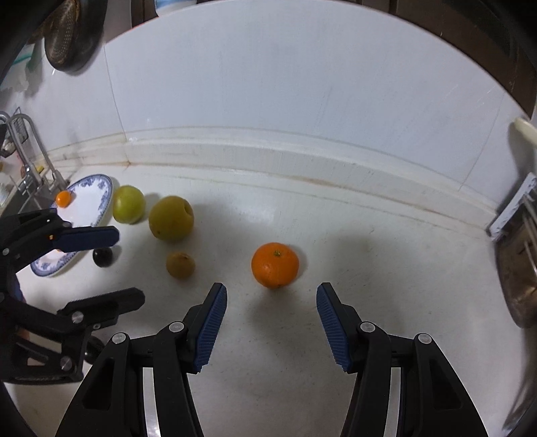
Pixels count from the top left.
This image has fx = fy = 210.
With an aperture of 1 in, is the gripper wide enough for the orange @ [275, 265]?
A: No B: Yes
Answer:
A
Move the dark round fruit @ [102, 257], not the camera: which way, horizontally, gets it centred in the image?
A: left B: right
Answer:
B
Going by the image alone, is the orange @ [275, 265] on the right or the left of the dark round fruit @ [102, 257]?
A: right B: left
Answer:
A
